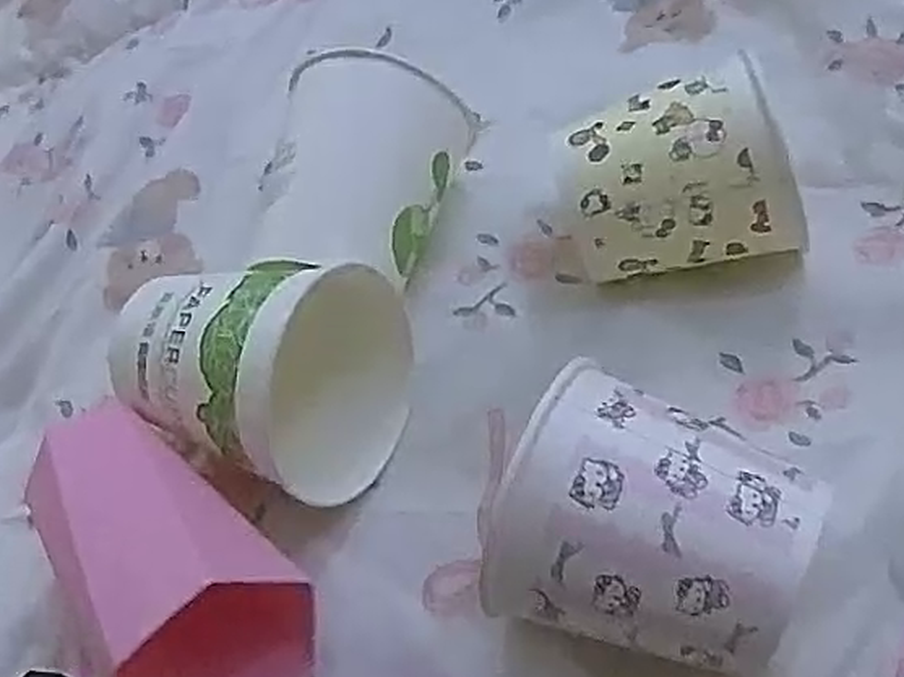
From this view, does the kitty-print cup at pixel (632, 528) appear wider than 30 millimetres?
yep
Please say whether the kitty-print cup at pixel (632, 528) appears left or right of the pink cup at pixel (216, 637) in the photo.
right
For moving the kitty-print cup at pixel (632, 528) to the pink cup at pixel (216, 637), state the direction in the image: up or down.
down
